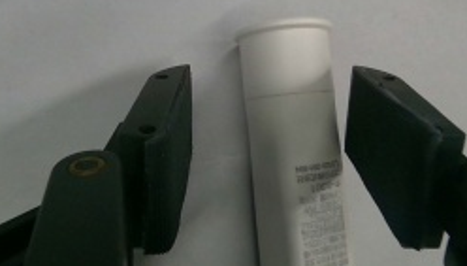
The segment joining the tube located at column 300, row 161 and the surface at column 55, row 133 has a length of 61 millimetres.
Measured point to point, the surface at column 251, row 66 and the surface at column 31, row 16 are 57 millimetres apart.
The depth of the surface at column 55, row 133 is 100 millimetres.
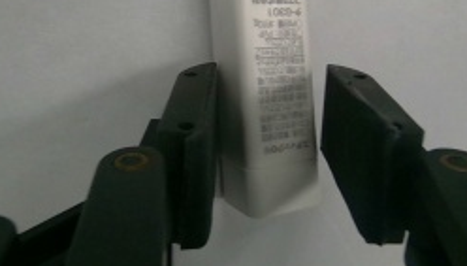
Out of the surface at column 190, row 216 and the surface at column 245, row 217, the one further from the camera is the surface at column 245, row 217.
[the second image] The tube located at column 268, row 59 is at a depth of 93 millimetres.
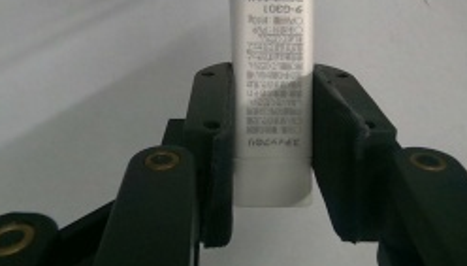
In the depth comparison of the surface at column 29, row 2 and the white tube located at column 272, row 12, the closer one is the white tube located at column 272, row 12.
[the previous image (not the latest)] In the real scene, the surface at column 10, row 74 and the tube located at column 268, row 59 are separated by 58 millimetres, point to point.
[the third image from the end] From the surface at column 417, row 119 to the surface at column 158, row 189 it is 48 millimetres.
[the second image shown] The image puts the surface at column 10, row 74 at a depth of 91 millimetres.
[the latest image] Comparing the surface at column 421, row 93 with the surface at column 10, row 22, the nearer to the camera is the surface at column 10, row 22.
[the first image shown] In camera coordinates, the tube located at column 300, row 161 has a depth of 107 millimetres.
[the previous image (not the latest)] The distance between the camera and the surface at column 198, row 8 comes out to 106 millimetres.
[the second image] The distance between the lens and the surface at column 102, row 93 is 99 millimetres.
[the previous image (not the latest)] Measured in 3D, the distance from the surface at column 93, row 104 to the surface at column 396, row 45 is 99 millimetres.
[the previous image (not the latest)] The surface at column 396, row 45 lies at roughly 136 millimetres from the camera.
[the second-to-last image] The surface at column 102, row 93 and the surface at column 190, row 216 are 41 millimetres apart.
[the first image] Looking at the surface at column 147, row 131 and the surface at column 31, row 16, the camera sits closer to the surface at column 147, row 131.
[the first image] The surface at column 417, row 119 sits 74 millimetres from the camera.
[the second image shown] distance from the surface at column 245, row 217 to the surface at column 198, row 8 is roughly 69 millimetres
